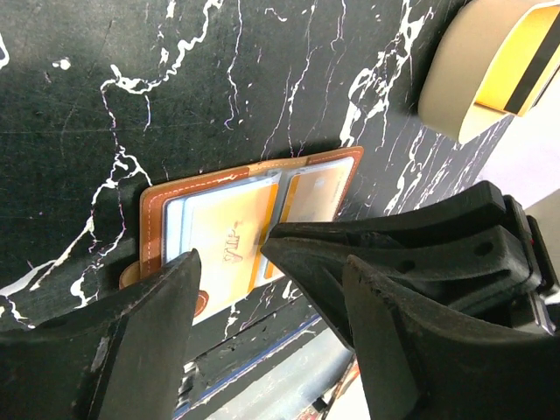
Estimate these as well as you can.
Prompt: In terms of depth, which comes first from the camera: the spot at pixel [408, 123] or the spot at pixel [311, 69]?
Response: The spot at pixel [311, 69]

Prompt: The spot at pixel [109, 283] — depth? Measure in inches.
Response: 6.2 in

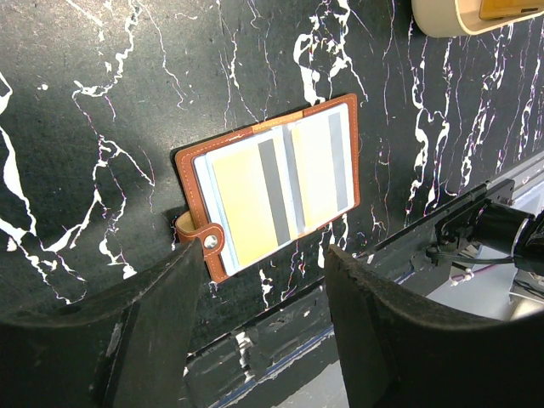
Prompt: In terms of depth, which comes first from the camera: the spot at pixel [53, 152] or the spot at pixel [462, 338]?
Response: The spot at pixel [462, 338]

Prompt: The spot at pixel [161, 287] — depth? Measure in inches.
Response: 3.7 in

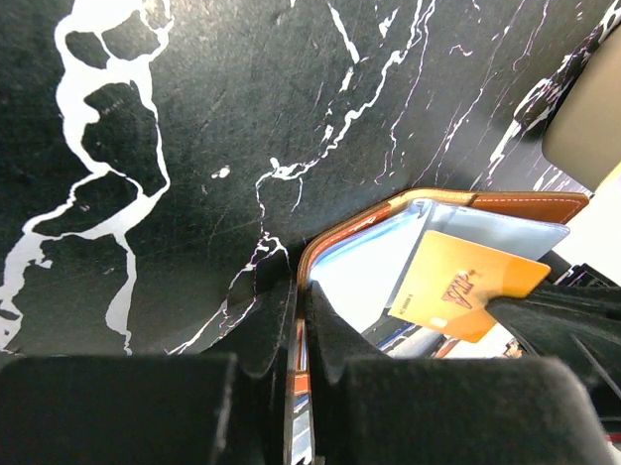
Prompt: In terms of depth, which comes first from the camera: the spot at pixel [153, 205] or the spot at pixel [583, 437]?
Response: The spot at pixel [583, 437]

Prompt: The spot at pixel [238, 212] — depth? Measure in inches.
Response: 4.1 in

